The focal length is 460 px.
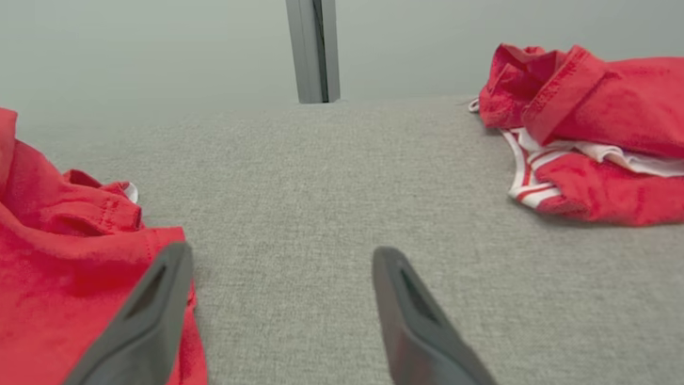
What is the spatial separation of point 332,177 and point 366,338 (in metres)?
0.12

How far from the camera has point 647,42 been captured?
655 mm

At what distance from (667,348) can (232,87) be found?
0.65m

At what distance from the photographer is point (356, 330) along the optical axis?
0.614 ft

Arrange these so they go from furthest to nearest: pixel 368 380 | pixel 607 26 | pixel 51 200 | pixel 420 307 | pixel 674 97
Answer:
pixel 607 26, pixel 674 97, pixel 51 200, pixel 368 380, pixel 420 307

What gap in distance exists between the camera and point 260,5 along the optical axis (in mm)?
653

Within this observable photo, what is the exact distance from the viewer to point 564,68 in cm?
25.0

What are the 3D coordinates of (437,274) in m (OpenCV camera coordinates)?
(0.043, 0.037, 0.212)

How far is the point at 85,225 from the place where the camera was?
0.20 meters

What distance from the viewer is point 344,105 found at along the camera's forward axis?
1.312 ft

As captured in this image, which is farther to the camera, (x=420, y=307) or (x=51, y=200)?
(x=51, y=200)

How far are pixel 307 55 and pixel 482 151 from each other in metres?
0.44

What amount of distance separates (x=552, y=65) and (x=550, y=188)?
79 millimetres

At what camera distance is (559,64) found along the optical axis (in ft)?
0.87

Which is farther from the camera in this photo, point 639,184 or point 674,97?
point 674,97

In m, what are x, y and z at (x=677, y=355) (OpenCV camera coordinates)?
(0.122, 0.060, 0.176)

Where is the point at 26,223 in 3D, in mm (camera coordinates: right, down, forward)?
(-145, 13, 197)

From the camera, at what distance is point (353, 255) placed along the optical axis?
0.22m

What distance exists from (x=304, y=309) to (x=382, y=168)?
12.5 centimetres

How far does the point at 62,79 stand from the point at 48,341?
68.9cm

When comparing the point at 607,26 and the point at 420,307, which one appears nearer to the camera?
the point at 420,307

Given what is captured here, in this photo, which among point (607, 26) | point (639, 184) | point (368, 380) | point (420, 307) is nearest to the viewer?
point (420, 307)

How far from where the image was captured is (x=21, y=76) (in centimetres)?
72.7
